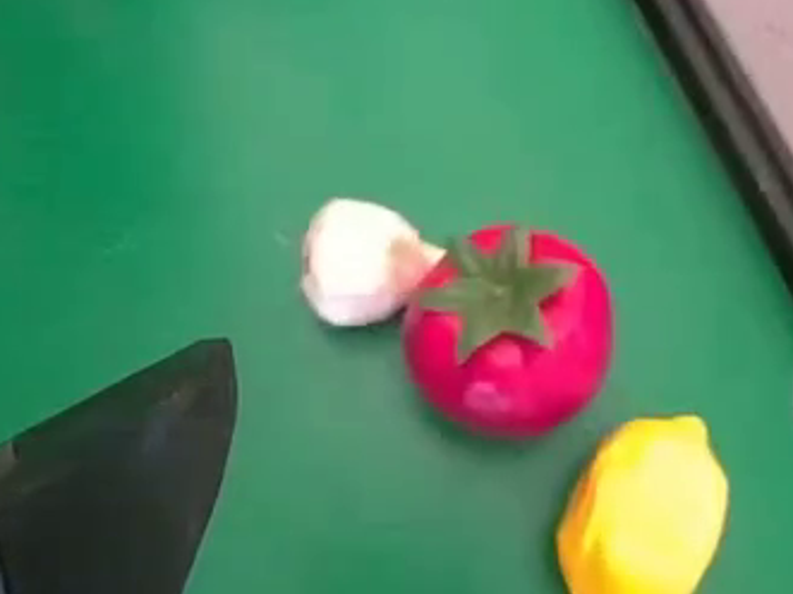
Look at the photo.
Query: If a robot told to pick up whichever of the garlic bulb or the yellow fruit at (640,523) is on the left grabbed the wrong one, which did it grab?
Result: the yellow fruit
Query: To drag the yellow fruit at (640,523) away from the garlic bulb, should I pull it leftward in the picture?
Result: no
